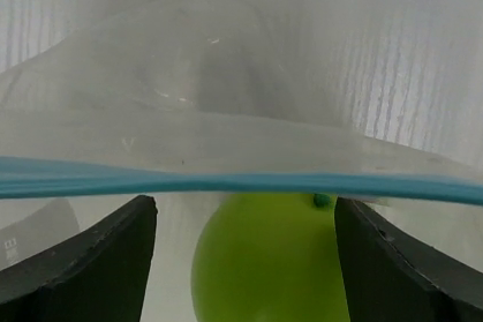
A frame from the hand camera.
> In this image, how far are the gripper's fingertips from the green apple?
26mm.
